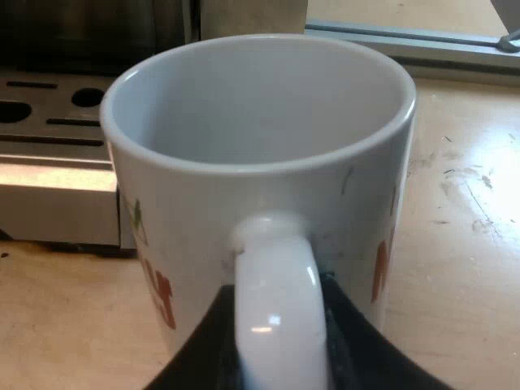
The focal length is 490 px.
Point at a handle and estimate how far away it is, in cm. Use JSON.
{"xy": [276, 309], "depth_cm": 8.5}
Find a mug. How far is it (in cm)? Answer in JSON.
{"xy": [260, 138], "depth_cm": 17.4}
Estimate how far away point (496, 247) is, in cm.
31.2
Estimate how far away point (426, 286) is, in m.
0.288
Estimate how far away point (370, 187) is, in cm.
11.8
